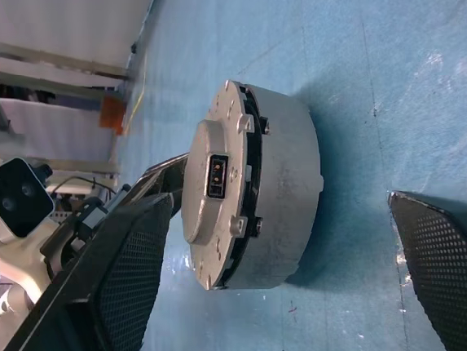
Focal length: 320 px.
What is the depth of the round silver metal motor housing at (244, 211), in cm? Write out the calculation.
Real span ~ 8.1 cm
Edges: (225, 288), (276, 93)
Span in pixels = sqrt((276 - 225)**2 + (288 - 93)**2) = 202 px
Distance from the camera = focal length * real span / span in pixels = 320 * 8.1 / 202 = 12.8 cm
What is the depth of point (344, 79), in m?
0.138
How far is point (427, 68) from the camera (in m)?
0.105
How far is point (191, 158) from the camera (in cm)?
15.7
